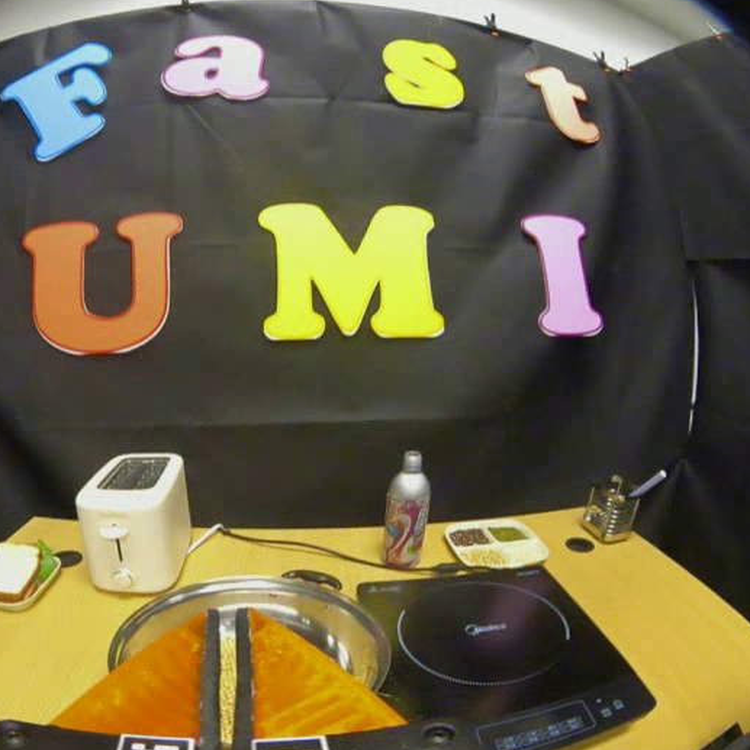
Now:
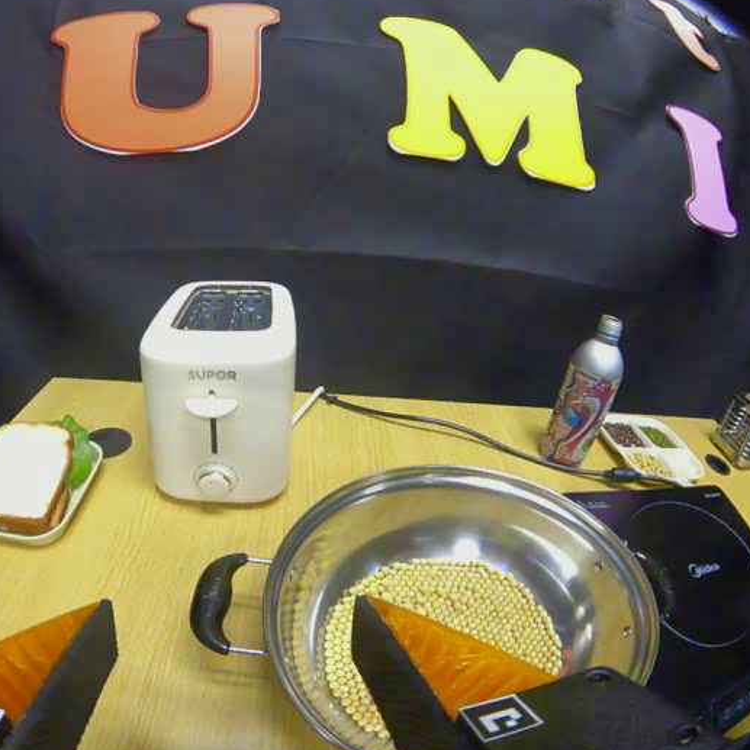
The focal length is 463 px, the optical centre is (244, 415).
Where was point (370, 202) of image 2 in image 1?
[255, 383]
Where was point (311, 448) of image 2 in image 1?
[201, 562]
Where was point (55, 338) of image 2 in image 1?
[37, 489]
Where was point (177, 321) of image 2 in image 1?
[103, 482]
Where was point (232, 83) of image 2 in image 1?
[150, 293]
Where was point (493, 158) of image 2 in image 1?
[349, 329]
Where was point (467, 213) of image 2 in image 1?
[331, 380]
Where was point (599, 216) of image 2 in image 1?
[448, 358]
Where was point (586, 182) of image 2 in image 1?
[435, 328]
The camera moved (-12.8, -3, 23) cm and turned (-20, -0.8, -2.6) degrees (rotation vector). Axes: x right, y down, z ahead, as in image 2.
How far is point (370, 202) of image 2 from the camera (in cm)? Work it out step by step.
Match in image 1: (255, 383)
Lens distortion: too large to triangulate
Estimated depth: about 53.8 cm
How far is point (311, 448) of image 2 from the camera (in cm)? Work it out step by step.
Match in image 1: (201, 562)
Lens distortion: too large to triangulate
Estimated depth: about 46.3 cm
